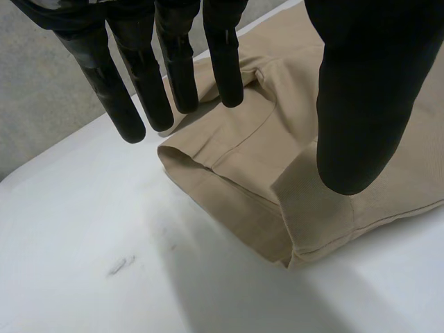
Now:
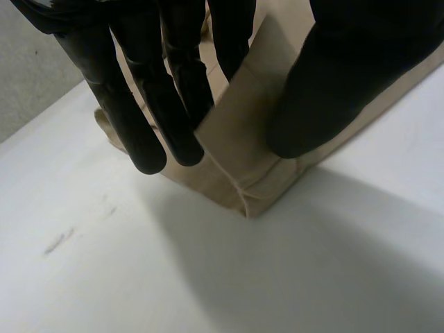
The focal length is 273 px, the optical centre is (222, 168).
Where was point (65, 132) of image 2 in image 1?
[120, 149]
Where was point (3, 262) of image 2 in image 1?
[70, 272]
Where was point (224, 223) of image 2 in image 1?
[276, 285]
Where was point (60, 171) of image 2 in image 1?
[118, 191]
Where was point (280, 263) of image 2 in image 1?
out of view
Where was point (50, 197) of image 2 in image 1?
[109, 216]
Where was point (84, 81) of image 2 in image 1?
[135, 95]
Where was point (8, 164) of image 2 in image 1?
[66, 169]
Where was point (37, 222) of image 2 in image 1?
[99, 239]
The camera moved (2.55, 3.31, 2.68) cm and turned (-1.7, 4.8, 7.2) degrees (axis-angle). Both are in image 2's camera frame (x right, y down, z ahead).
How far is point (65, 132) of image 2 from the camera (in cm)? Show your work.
Match in image 1: (120, 149)
Lens distortion: small
Without the rotation = (120, 149) rotated by (1.7, -4.8, -7.2) degrees = (91, 155)
Parallax in x = 91 - 65 = 26 px
Pixels from centre = 91 - 222 = -131 px
Depth = (focal length * move right - pixels from centre * move ahead) / parallax = (273 * 2.55 - (-131) * 2.68) / 26 = (696.15 - (-351.08)) / 26 = 1047.23 / 26 = 40.3 cm
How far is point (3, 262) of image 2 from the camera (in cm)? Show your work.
Match in image 1: (70, 272)
Lens distortion: small
Without the rotation = (70, 272) rotated by (1.7, -4.8, -7.2) degrees = (55, 288)
Parallax in x = 55 - 3 = 52 px
Pixels from centre = 55 - 222 = -167 px
Depth = (focal length * move right - pixels from centre * move ahead) / parallax = (273 * 2.55 - (-167) * 2.68) / 52 = (696.15 - (-447.56)) / 52 = 1143.71 / 52 = 22.0 cm
